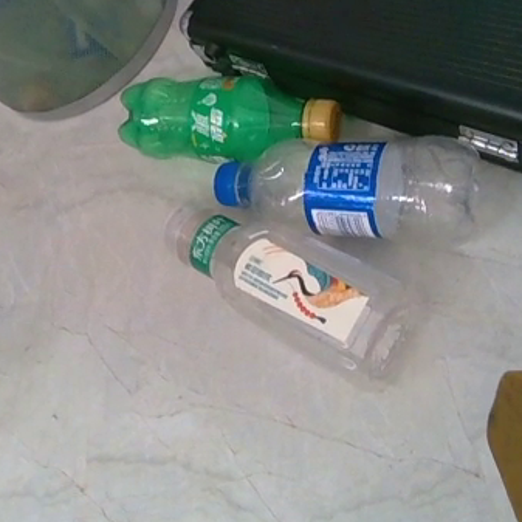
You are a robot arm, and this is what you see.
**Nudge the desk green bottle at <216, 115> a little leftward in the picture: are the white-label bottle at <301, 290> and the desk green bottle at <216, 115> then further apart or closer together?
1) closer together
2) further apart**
2) further apart

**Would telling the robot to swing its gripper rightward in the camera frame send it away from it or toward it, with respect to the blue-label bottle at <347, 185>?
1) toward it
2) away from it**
1) toward it

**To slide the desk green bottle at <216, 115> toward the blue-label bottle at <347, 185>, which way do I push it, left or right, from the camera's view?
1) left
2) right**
2) right

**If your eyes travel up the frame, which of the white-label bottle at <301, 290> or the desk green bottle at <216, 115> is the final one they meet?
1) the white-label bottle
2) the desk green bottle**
2) the desk green bottle

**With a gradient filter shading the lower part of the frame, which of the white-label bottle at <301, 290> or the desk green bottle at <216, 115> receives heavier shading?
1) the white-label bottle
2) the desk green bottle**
1) the white-label bottle

